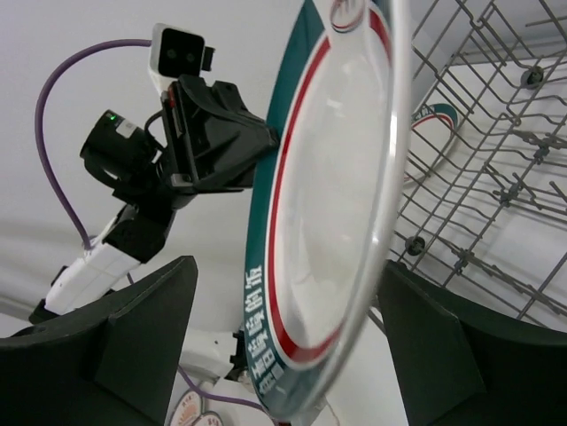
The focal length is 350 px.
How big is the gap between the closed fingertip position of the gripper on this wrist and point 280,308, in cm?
4.1

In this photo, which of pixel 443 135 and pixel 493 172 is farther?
pixel 443 135

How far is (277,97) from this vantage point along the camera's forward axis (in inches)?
9.42

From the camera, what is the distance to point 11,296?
33.10 inches

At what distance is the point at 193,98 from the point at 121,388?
0.247m

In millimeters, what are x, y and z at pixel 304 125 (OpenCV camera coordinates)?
(8, -53, 203)

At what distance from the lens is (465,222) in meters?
0.553

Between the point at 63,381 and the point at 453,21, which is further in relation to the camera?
the point at 453,21

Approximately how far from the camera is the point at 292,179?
21.0cm

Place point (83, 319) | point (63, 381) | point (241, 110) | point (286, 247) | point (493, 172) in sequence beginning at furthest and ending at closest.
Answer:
point (493, 172) > point (241, 110) > point (286, 247) > point (83, 319) > point (63, 381)

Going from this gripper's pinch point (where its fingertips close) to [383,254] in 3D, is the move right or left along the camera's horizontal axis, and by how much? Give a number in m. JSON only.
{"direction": "right", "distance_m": 0.025}

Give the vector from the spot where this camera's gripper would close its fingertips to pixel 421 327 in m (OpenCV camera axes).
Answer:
(0.040, 0.010, -0.051)

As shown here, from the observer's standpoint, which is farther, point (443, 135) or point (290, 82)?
point (443, 135)

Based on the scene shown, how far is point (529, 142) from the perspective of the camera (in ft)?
1.692

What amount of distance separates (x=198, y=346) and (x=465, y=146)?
23.37 inches

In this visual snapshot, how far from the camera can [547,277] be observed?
0.413 m

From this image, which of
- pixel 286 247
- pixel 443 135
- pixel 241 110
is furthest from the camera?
pixel 443 135

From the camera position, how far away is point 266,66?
2.662 ft

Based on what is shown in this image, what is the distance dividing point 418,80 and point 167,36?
0.753 meters

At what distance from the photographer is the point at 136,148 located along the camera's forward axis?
349 millimetres

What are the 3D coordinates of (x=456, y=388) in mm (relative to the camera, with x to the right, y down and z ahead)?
(37, 38, 77)

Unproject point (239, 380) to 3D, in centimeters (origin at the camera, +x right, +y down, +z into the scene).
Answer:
(-9.1, 29.4, 62.5)

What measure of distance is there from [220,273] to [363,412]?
55.1 centimetres

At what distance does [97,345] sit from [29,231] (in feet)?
3.013

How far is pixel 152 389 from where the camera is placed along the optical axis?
0.101m

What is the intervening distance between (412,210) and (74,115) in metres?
0.726

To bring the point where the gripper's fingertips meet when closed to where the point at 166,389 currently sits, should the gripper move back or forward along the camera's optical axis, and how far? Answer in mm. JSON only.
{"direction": "back", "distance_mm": 36}
